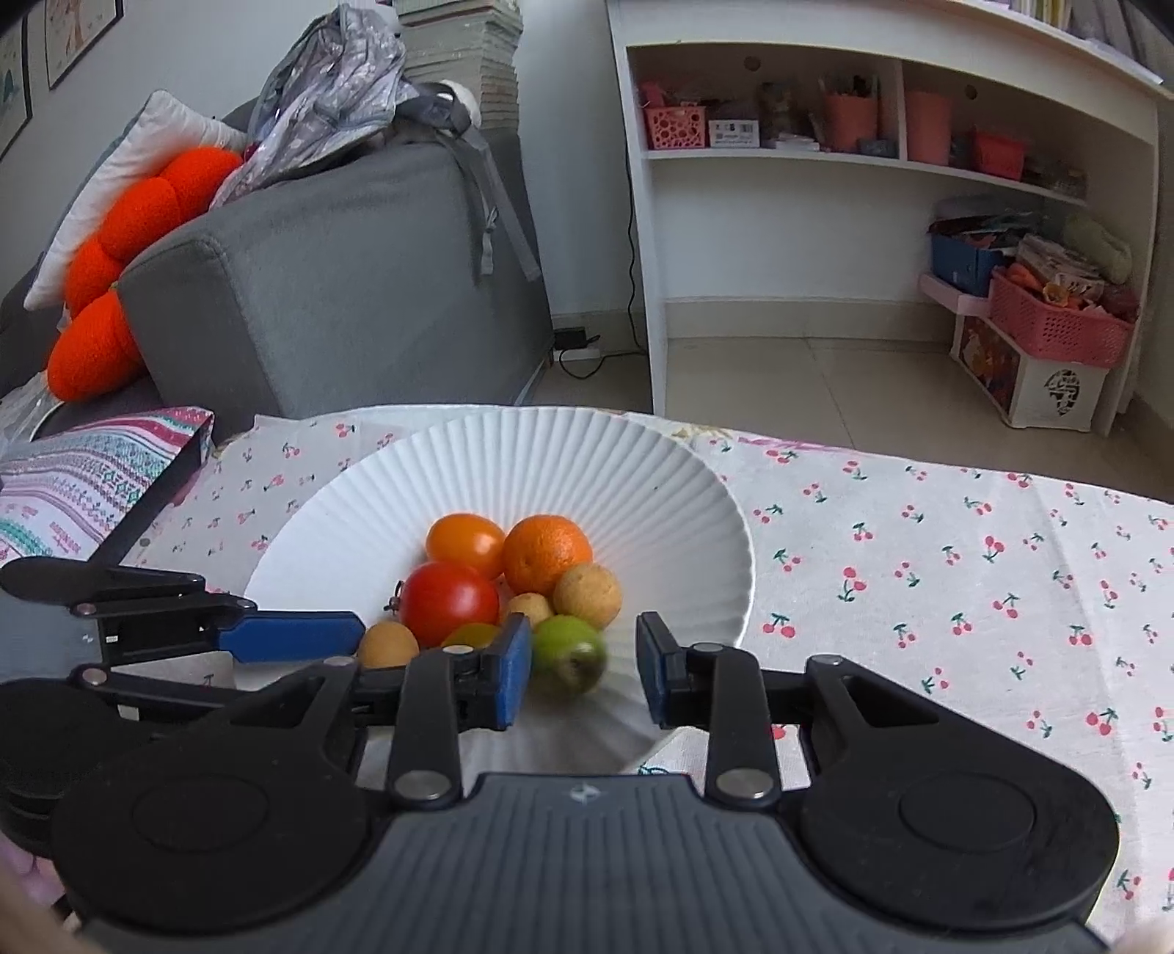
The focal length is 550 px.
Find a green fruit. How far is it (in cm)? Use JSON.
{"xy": [569, 660], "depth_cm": 16.4}
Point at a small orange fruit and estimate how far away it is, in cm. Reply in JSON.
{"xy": [544, 544], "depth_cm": 20.9}
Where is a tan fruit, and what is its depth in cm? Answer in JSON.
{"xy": [588, 591], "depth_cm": 18.8}
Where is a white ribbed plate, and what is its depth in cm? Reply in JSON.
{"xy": [658, 518], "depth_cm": 22.5}
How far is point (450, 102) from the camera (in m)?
0.569
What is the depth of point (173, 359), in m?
0.386
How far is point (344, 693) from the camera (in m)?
0.078
